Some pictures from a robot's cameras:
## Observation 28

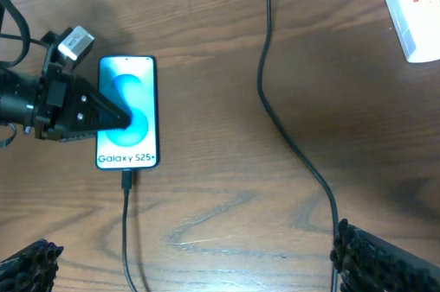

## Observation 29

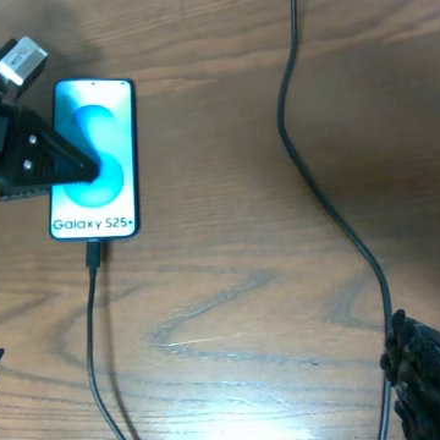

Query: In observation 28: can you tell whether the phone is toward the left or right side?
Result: left
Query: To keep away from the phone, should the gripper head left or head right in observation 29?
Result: right
